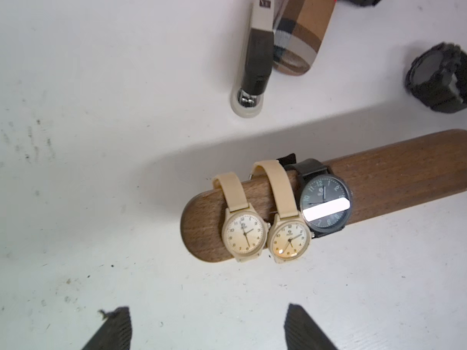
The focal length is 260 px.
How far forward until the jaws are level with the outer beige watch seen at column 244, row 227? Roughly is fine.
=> approximately 8 cm
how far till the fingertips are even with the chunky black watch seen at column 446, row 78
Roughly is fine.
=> approximately 23 cm
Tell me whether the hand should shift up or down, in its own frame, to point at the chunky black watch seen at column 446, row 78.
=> up
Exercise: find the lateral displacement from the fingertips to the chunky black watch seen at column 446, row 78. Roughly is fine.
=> 25 cm right
